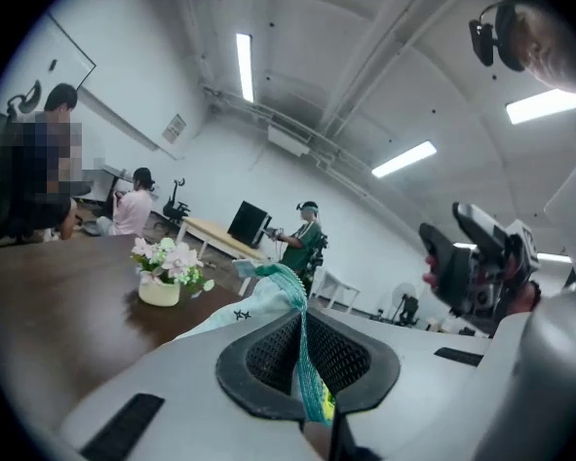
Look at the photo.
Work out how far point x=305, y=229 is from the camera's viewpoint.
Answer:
Point x=305, y=229 sits about 1.76 meters away.
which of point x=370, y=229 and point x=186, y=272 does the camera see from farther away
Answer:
I think point x=370, y=229.
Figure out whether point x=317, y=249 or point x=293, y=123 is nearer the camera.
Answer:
It's point x=317, y=249.
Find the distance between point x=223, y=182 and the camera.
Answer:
Roughly 3.30 meters from the viewpoint.
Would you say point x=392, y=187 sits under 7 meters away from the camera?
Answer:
Yes
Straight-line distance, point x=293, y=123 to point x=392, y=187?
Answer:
Close to 2.53 meters.
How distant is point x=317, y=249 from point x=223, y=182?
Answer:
They're about 2.77 meters apart.
